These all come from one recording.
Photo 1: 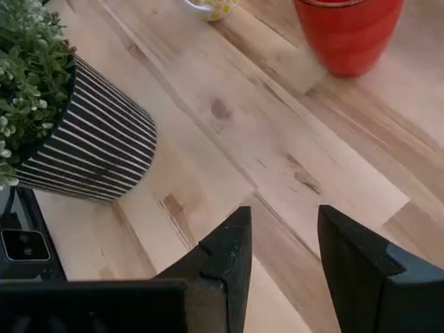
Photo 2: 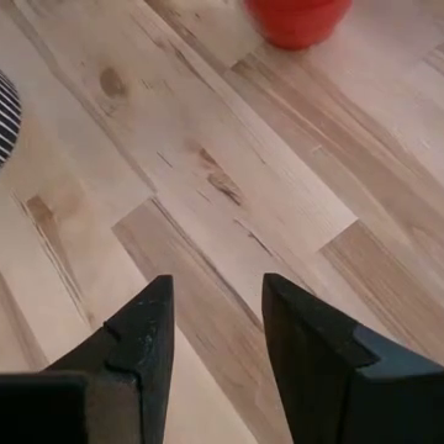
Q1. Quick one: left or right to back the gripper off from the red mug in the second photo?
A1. left

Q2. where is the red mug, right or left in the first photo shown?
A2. right

